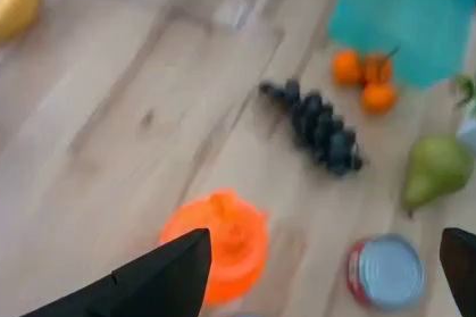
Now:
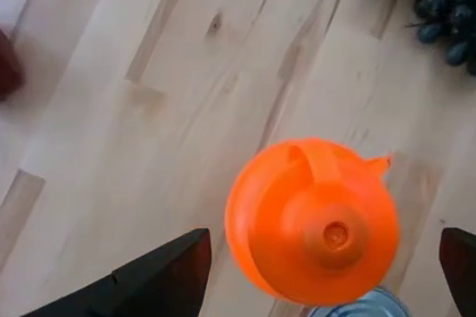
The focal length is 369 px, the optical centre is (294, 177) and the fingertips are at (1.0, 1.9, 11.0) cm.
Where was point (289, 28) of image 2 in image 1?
[203, 129]
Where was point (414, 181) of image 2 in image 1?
[288, 243]
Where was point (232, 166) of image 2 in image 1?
[151, 224]
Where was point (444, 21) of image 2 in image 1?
[310, 135]
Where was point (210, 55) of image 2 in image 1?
[141, 139]
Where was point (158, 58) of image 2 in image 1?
[97, 137]
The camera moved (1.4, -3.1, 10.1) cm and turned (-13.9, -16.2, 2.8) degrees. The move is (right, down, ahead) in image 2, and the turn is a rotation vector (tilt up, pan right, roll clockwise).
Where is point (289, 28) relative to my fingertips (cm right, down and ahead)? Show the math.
In image 1: (203, 129)
Lens distortion: small
With the camera's turn undone = (203, 129) rotated by (13.9, 16.2, -2.8) degrees = (303, 38)
Shift in x = 303 - 289 = 14 px
Pixels from centre = 303 - 294 = 9 px
Depth = (focal length × move right - pixels from centre × move ahead) / shift = (369 × 1.4 - 9 × 10.1) / 14 = (516.6 - 90.9) / 14 = 425.7 / 14 = 30.4 cm
Right of the camera = (x - centre x) × depth / focal length = (289 - 294) × 30.4 / 369 = -0.4 cm
Down from the camera = (y - centre y) × depth / focal length = (28 - 177) × 30.4 / 369 = -12.3 cm
Offset = (right, down, depth) - fingertips = (-0.4, -12.3, 30.4) - (1.0, 1.9, 11.0) = (-1.4, -14.2, 19.4) cm
Between the fingers? no
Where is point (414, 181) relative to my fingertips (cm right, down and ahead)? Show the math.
In image 1: (288, 243)
Lens distortion: small
With the camera's turn undone = (288, 243) rotated by (13.9, 16.2, -2.8) degrees = (396, 151)
Shift in y = 151 - 181 = -30 px
Pixels from centre = 151 - 177 = -26 px
Depth = (focal length × move down - pixels from centre × move ahead) / shift = (369 × (-3.1) - (-26) × 10.1) / (-30) = (-1143.9 - (-262.6)) / (-30) = -881.3 / (-30) = 29.4 cm
Right of the camera = (x - centre x) × depth / focal length = (414 - 294) × 29.4 / 369 = 9.6 cm
Down from the camera = (y - centre y) × depth / focal length = (181 - 177) × 29.4 / 369 = 0.3 cm
Offset = (right, down, depth) - fingertips = (9.6, 0.3, 29.4) - (1.0, 1.9, 11.0) = (8.6, -1.6, 18.4) cm
Between the fingers? no
